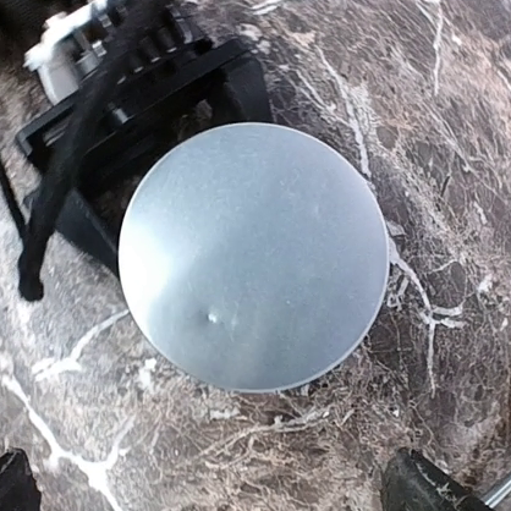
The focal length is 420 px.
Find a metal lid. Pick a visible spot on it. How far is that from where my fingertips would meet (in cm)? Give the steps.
Where the fingertips would meet: pixel (210, 478), depth ≈ 9.4 cm
Metal lid: pixel (253, 240), depth ≈ 12.9 cm
Ahead = object depth - fingertip depth = 12.9 - 9.4 = 3.5 cm
Right of the fingertips ≈ 1.4 cm
Down from the fingertips ≈ -6.0 cm
Total distance = √(ahead² + right² + down²) = √(3.5² + 1.4² + (-6.0)²) = 7.1 cm
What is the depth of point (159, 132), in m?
0.209
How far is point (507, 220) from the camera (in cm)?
23.3
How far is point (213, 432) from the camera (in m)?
0.221
